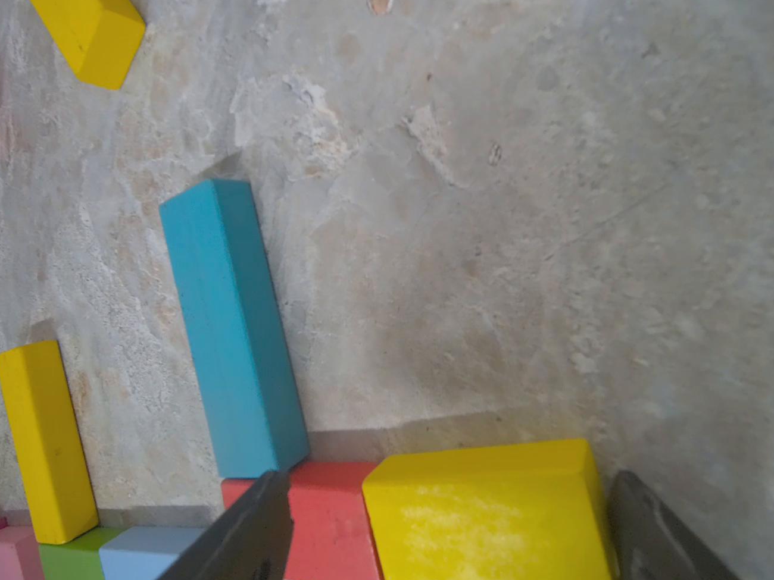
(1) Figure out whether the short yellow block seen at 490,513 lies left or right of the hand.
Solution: right
